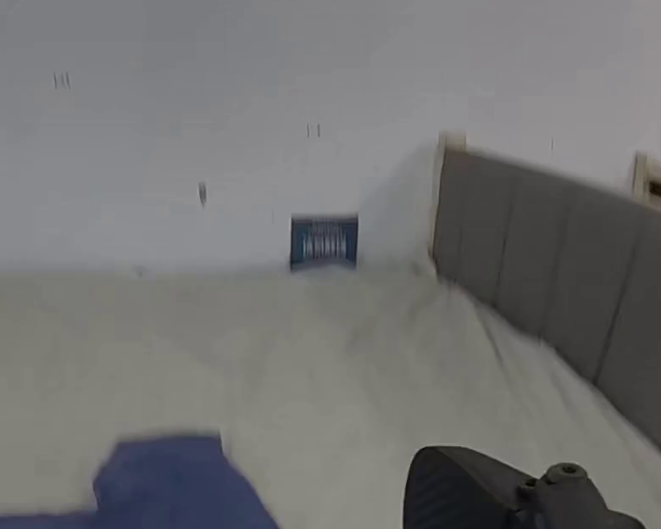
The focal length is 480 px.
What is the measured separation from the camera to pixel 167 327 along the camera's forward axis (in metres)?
0.820

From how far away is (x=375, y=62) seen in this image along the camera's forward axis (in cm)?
113.7

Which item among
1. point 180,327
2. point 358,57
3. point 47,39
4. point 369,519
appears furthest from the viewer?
point 358,57

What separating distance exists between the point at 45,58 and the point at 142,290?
1.982 ft

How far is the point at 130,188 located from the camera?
3.520 feet

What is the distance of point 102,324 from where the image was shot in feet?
2.617

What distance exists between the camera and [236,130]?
43.35 inches

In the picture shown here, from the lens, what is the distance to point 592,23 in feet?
4.170

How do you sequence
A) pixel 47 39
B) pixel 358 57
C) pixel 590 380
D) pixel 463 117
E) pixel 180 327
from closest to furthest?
pixel 590 380
pixel 180 327
pixel 47 39
pixel 358 57
pixel 463 117

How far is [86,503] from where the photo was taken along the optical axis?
423mm

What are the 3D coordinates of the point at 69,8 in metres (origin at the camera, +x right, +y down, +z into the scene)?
(-0.575, -0.604, 0.889)

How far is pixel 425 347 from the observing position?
81.3cm

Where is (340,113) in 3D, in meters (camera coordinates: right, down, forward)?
(0.034, -0.369, 1.155)

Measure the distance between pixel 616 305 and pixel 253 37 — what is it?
92.3 cm

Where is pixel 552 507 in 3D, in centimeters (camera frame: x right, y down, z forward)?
(3.9, 3.9, 6.9)

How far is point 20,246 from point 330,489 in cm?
99.0

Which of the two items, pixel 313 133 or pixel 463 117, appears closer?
pixel 313 133

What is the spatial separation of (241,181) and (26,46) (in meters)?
0.629

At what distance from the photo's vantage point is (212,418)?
1.956 ft

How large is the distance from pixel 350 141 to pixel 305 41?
0.885 ft

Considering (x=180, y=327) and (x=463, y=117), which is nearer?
(x=180, y=327)

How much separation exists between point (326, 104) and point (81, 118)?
0.597 meters
